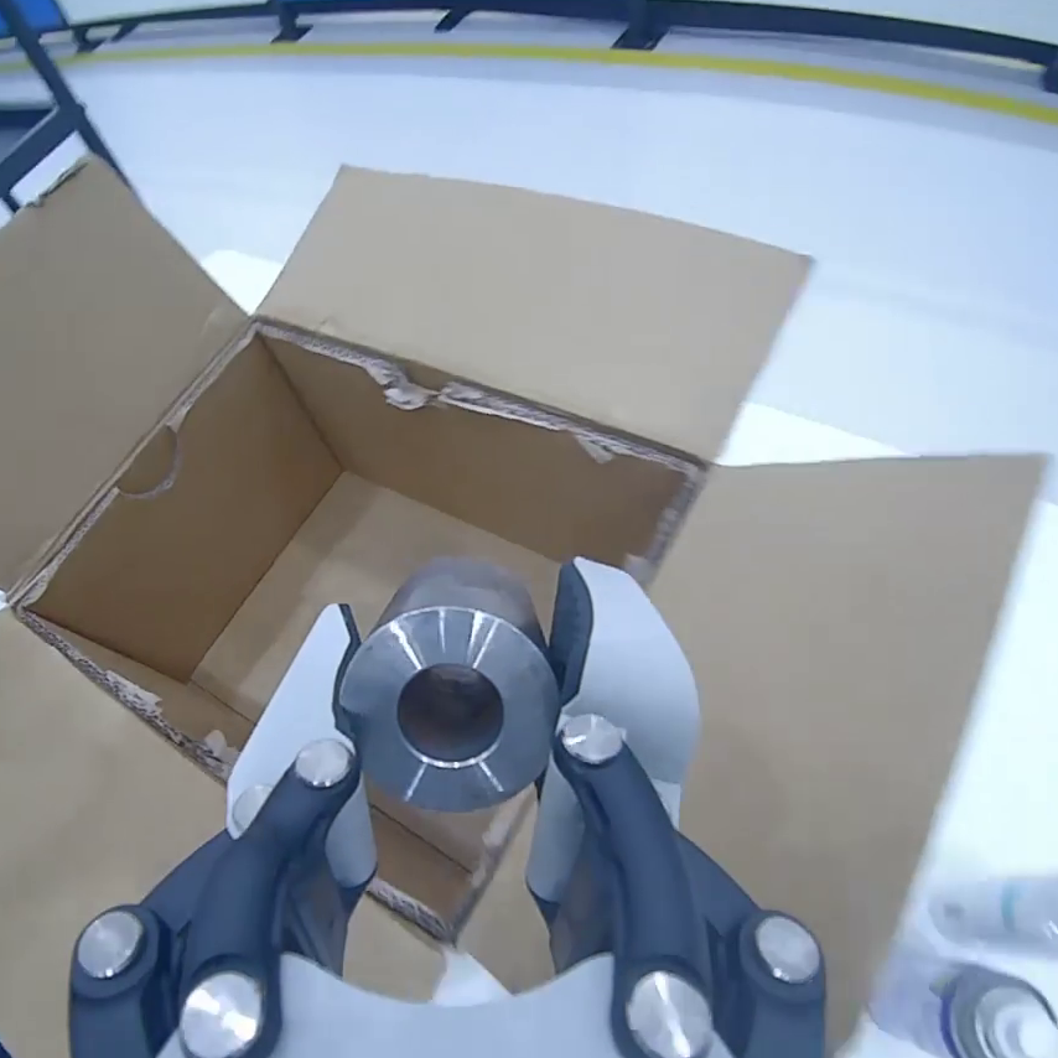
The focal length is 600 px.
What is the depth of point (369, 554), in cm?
46.9
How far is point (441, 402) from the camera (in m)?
0.330
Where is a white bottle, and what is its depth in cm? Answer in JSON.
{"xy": [1035, 911], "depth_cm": 24.3}
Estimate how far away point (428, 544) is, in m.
0.462
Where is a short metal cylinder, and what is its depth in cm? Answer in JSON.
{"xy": [447, 710], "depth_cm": 10.4}
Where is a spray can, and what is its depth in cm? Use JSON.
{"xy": [989, 1023], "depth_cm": 21.8}
